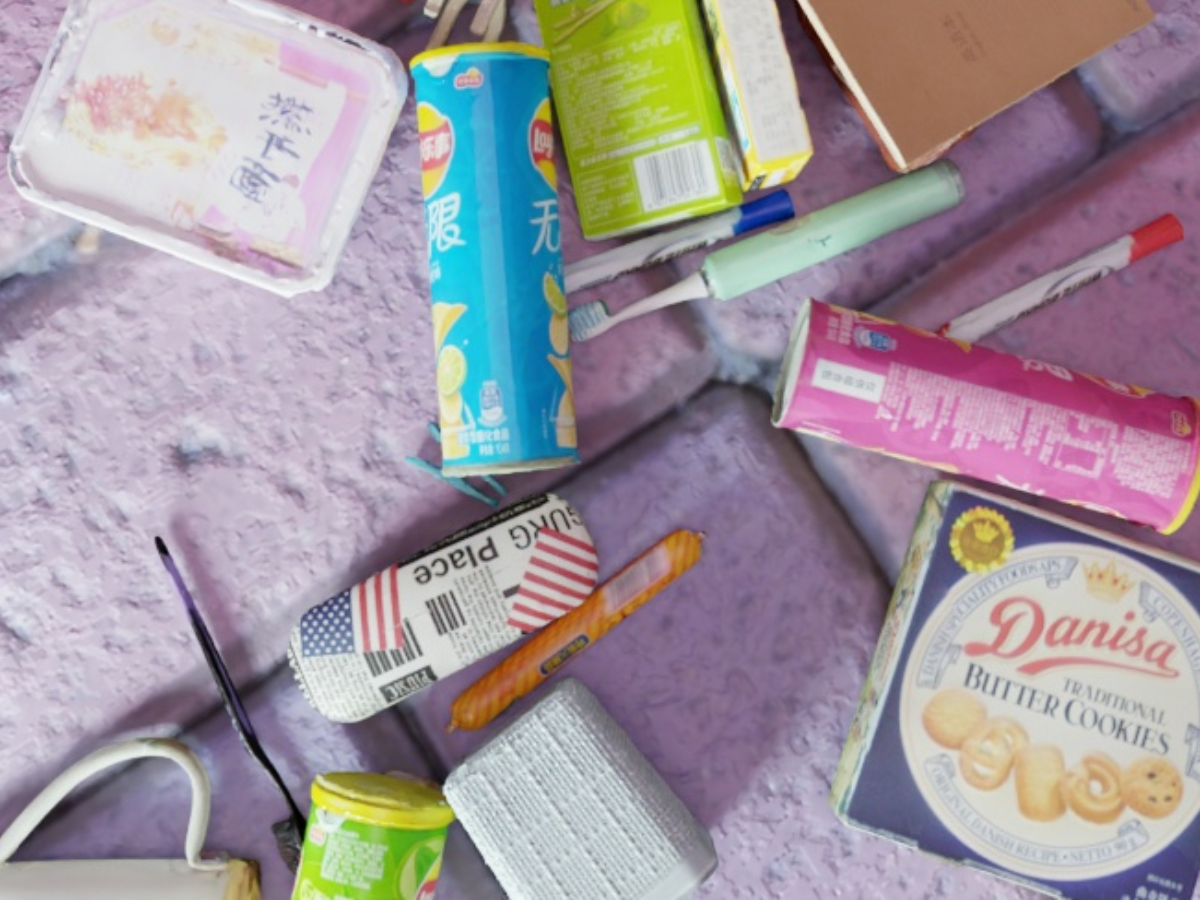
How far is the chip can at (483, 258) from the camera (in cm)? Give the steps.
Opposite edges: (477, 42), (513, 472)
Actual size across the line of sight ≈ 21.7 cm
Size in the image = √((513 − 477)² + (472 − 42)²) = 432 px
Focal length ≈ 1690 px
Distance from the camera = focal length × actual size / size in the image = 1690 × 21.7 / 432 = 84.9 cm
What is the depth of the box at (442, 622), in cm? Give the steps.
Opposite edges: (296, 681), (590, 535)
Actual size across the line of sight ≈ 16.7 cm
Size in the image = √((590 − 296)² + (681 − 535)²) = 328 px
Distance from the camera = focal length × actual size / size in the image = 1690 × 16.7 / 328 = 86.0 cm
